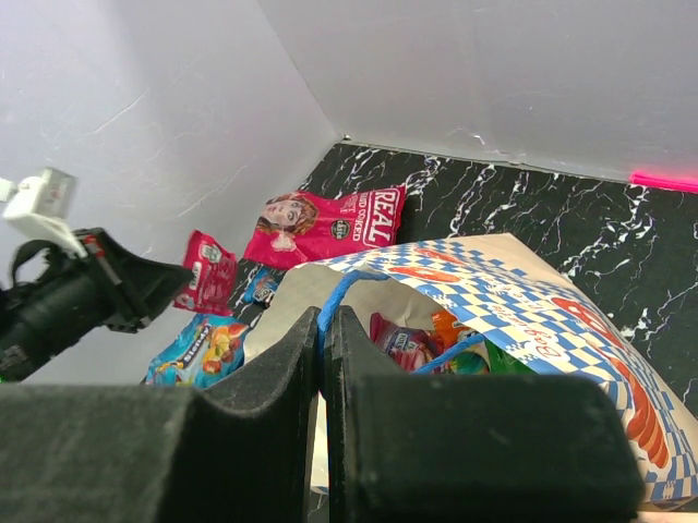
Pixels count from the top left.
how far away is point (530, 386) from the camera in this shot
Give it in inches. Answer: 1.4 in, roughly.
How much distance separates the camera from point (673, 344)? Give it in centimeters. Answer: 43.5 cm from the camera.
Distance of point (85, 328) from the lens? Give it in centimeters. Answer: Somewhere near 35.8 cm.
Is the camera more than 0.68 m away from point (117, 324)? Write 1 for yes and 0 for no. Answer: 0
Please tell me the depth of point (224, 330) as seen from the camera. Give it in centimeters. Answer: Maybe 67.6 cm.
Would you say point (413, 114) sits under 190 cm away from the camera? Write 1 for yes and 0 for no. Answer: 1
